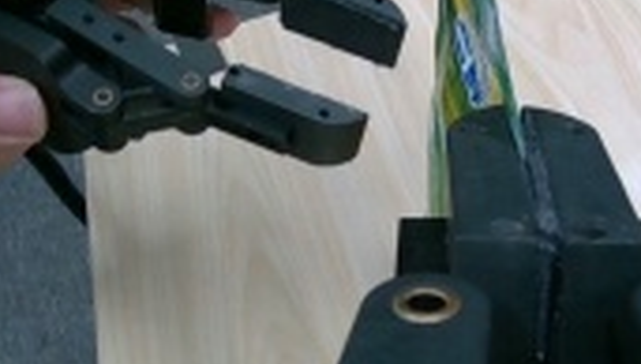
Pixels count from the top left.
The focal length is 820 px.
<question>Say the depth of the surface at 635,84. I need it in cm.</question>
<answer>37.3 cm.</answer>
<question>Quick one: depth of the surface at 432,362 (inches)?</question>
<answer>2.5 in.</answer>
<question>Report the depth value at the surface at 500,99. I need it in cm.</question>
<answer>11.4 cm.</answer>
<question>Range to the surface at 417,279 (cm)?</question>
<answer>7.6 cm.</answer>
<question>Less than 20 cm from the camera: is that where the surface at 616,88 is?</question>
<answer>No.</answer>
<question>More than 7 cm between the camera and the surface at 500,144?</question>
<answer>Yes.</answer>
